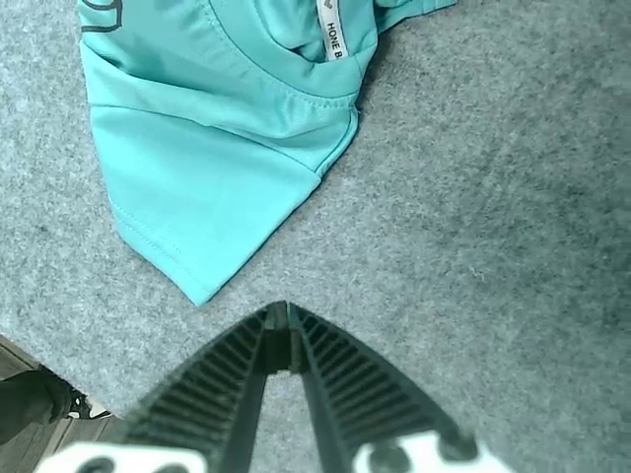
depth to the teal shirt at (216, 149) = 0.25 m
the point at (356, 150) camera depth = 0.24 m
the point at (595, 259) camera distance = 0.22 m
depth reading for the point at (331, 29) = 0.21 m
the point at (280, 112) camera range = 0.23 m
the point at (471, 175) observed depth = 0.23 m
distance from camera to the point at (571, 402) = 0.22 m
distance camera to the point at (612, 70) = 0.21 m
